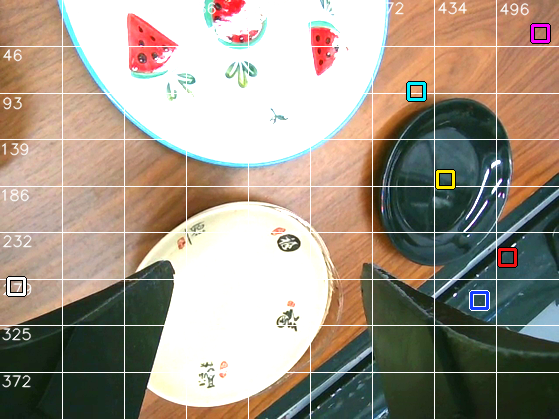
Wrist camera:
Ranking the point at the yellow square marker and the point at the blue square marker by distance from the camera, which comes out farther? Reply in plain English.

From the camera's viewpoint, the farther of the point at the yellow square marker and the point at the blue square marker is the point at the blue square marker.

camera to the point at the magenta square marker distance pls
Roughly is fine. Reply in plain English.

The depth at the point at the magenta square marker is 32 centimeters.

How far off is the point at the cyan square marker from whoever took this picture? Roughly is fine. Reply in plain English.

The distance between the lens and the point at the cyan square marker is 29 centimeters.

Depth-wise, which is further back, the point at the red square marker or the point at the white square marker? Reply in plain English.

Comparing the point at the white square marker and the point at the red square marker, the more distant object is the point at the red square marker.

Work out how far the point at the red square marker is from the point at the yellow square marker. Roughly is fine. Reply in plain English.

A string stretched from the point at the red square marker to the point at the yellow square marker would measure 14 centimeters.

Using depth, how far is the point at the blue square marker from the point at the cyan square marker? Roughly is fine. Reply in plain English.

The point at the blue square marker and the point at the cyan square marker are 24 centimeters apart.

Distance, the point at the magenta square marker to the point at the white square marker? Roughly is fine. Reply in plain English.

The distance separating the point at the magenta square marker and the point at the white square marker is roughly 48 centimeters.

